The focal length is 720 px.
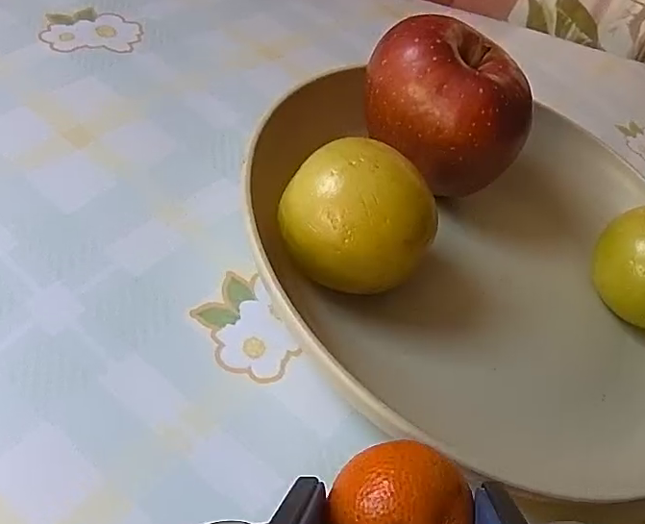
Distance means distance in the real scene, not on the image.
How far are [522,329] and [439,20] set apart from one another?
11.6 centimetres

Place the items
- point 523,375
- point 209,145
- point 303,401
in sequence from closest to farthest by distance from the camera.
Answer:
point 303,401 → point 523,375 → point 209,145

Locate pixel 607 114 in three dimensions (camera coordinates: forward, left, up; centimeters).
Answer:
(39.4, -16.5, 8.9)

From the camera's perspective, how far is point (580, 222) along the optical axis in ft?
0.967

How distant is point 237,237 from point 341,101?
73 millimetres

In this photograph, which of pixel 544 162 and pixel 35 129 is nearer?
pixel 35 129

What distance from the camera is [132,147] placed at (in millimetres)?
251

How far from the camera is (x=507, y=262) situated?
264mm

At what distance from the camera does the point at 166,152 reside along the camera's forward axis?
254 millimetres

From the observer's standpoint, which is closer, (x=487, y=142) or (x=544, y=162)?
(x=487, y=142)

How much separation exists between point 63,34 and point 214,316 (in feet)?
0.514

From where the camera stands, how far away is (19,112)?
9.67 inches

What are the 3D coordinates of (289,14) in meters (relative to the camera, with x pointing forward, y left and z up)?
(0.353, 0.018, 0.126)

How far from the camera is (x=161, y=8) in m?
0.321

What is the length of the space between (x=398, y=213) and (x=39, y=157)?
0.410 ft

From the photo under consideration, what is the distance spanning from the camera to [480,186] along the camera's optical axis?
260 millimetres

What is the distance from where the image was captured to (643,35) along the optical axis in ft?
1.958

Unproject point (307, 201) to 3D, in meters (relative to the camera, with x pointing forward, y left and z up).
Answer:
(0.205, 0.004, 0.017)

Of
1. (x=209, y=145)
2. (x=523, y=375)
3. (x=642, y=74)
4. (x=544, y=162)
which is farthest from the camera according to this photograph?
(x=642, y=74)

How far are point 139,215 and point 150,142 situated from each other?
0.124ft

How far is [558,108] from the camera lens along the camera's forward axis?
0.376 meters

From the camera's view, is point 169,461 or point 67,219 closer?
point 169,461

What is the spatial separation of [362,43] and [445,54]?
0.400ft
